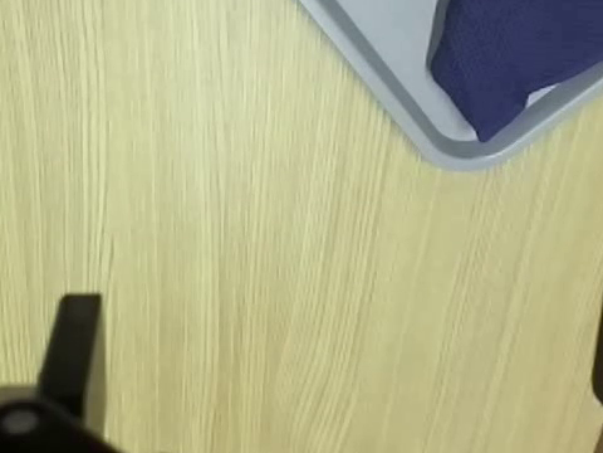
I need to know: is the surface at (x=381, y=376) nearer the camera than the grey tray at (x=385, y=18) is? Answer yes or no. No
Depth of the surface at (x=562, y=253) from the viewer? Roughly is fine. 0.84 m
Measured from the camera, is the surface at (x=479, y=365) farther than the surface at (x=147, y=239)? Answer yes or no. Yes
So how far away from us is the surface at (x=324, y=170) in this picture? Roughly is fine. 0.73 m
I'd like to know which is nearer the camera: the surface at (x=94, y=318) or the surface at (x=405, y=184). The surface at (x=94, y=318)
